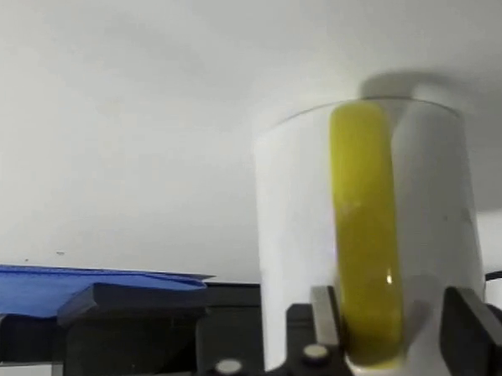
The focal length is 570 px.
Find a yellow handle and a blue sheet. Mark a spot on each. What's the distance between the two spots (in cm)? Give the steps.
Yellow handle: at (363, 174), depth ≈ 16.8 cm
Blue sheet: at (23, 281), depth ≈ 46.2 cm
Gap across the image ≈ 23.4 cm
Depth gap = 46.2 − 16.8 = 29.4 cm
Distance = √(gap across the image² + depth gap²) = √(23.4² + 29.4²) = 37.6 cm
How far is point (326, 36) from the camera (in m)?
0.156
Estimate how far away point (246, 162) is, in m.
0.243
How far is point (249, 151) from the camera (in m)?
0.233
